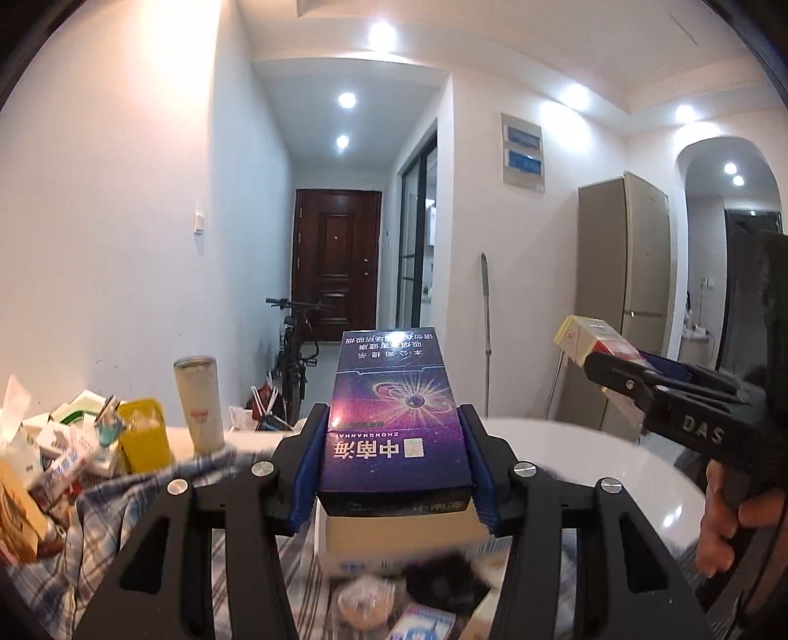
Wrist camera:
### Depth to the shallow cardboard box at (348,552), please.
approximately 242mm

### Is the tall pale cylindrical tumbler nearer to the camera than the purple cigarette pack, or the other way round?
the purple cigarette pack

### gripper aperture needed for the purple cigarette pack?
approximately 47mm

### Estimate depth: the yellow plastic container.
approximately 344mm

